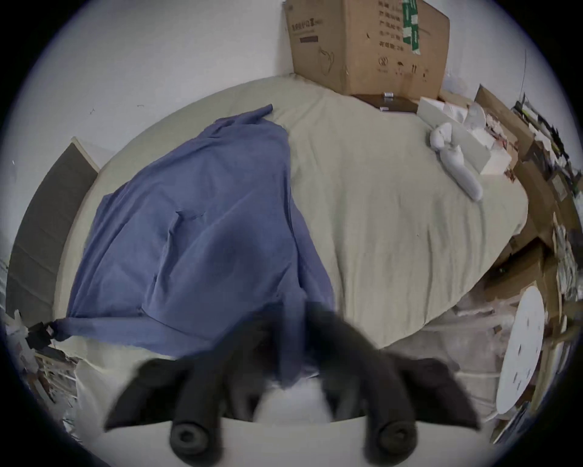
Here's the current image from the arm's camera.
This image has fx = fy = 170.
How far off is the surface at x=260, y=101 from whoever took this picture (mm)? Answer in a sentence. In camera coordinates, the surface at x=260, y=101 has a depth of 449 mm.
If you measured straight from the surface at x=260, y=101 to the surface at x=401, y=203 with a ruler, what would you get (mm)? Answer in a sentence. The real-world distance between the surface at x=260, y=101 and the surface at x=401, y=203 is approximately 522 mm.
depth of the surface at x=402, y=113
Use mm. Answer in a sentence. From where the picture was taken, the surface at x=402, y=113 is about 355 mm away.
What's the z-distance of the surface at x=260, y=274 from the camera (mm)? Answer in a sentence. The distance from the camera to the surface at x=260, y=274 comes out to 175 mm.
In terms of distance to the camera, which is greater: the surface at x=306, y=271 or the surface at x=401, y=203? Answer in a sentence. Looking at the surface at x=306, y=271 and the surface at x=401, y=203, the one further back is the surface at x=401, y=203.
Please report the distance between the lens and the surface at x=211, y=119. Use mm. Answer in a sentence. The z-distance from the camera to the surface at x=211, y=119 is 429 mm.
